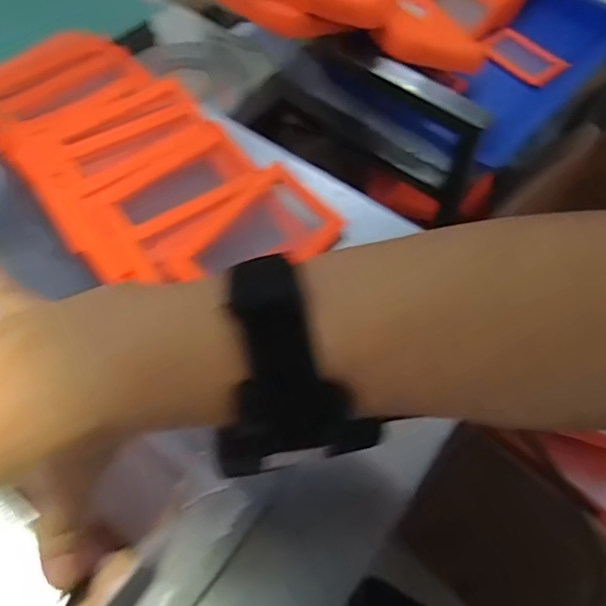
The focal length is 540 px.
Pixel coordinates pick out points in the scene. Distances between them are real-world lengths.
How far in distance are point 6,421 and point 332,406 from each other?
0.347 feet

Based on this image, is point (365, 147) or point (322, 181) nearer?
point (322, 181)

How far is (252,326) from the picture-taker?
0.166 metres

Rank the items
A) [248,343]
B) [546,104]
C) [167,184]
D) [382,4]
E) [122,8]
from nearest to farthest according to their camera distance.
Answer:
[248,343] → [167,184] → [122,8] → [382,4] → [546,104]

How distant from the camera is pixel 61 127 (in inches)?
14.13

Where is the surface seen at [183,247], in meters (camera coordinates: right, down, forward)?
(-0.072, -0.033, 0.326)

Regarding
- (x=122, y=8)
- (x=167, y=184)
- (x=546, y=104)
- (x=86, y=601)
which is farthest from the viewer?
(x=546, y=104)

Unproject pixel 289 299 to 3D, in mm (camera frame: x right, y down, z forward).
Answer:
(-4, -1, 171)

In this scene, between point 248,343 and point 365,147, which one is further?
point 365,147

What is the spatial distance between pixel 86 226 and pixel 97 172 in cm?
3.7

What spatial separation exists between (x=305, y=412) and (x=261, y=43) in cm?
57.7

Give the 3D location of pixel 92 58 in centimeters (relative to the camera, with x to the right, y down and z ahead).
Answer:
(-15.0, -17.5, 38.6)

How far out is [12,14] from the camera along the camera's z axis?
1.467ft

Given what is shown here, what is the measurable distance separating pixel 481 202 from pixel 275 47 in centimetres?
37.8

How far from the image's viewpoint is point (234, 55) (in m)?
0.613

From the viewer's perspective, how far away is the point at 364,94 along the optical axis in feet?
2.126

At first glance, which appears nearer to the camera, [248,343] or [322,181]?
[248,343]

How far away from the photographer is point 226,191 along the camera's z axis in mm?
342

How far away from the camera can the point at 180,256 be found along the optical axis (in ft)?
1.061

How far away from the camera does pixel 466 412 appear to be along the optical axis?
18.0cm

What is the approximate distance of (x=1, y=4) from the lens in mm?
441

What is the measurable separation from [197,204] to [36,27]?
26.4 cm

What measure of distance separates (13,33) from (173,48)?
0.207 m
